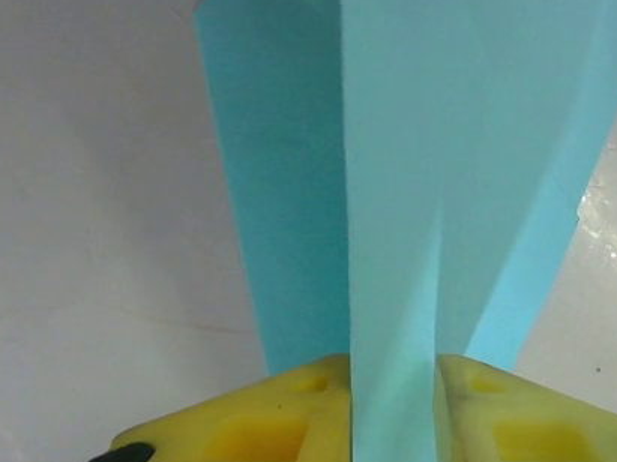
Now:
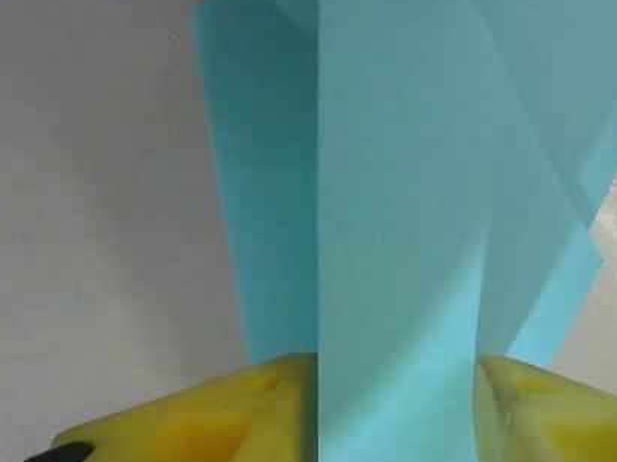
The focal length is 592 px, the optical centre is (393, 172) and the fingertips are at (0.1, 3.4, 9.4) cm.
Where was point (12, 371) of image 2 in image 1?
[24, 320]
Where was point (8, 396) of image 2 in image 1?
[20, 343]
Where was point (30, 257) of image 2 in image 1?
[40, 217]
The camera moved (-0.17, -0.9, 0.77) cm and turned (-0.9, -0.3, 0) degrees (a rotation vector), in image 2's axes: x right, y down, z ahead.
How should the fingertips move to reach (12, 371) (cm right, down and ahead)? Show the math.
Match in image 1: (24, 320)
Lens distortion: small
With the camera's turn undone = (24, 320) rotated by (0.9, 0.3, 0) degrees = (30, 310)
Disparity in y = 310 - 371 = -61 px
Pixels from centre = 310 - 172 = 138 px
Depth = (focal length * move down - pixels from centre * move ahead) / disparity = (592 * (-0.9) - 138 * 0.77) / (-61) = (-532.8 - 106.26) / (-61) = -639.06 / (-61) = 10.5 cm
Right of the camera = (x - centre x) * depth / focal length = (12 - 393) * 10.5 / 592 = -6.8 cm
Down from the camera = (y - centre y) * depth / focal length = (371 - 172) * 10.5 / 592 = 3.5 cm
From the fingertips = (right, down, depth) - fingertips = (-6.8, 3.5, 10.5) - (0.1, 3.4, 9.4) = (-6.9, 0.1, 1.1) cm
Between the fingers? no
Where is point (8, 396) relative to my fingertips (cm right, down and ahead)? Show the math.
Match in image 1: (20, 343)
Lens distortion: small
With the camera's turn undone = (20, 343) rotated by (0.9, 0.3, 0) degrees = (26, 332)
Disparity in y = 332 - 396 = -64 px
Pixels from centre = 332 - 172 = 160 px
Depth = (focal length * move down - pixels from centre * move ahead) / disparity = (592 * (-0.9) - 160 * 0.77) / (-64) = (-532.8 - 123.2) / (-64) = -656 / (-64) = 10.2 cm
Right of the camera = (x - centre x) * depth / focal length = (8 - 393) * 10.2 / 592 = -6.6 cm
Down from the camera = (y - centre y) * depth / focal length = (396 - 172) * 10.2 / 592 = 3.9 cm
From the fingertips = (right, down, depth) - fingertips = (-6.6, 3.9, 10.2) - (0.1, 3.4, 9.4) = (-6.7, 0.5, 0.8) cm
Between the fingers? no
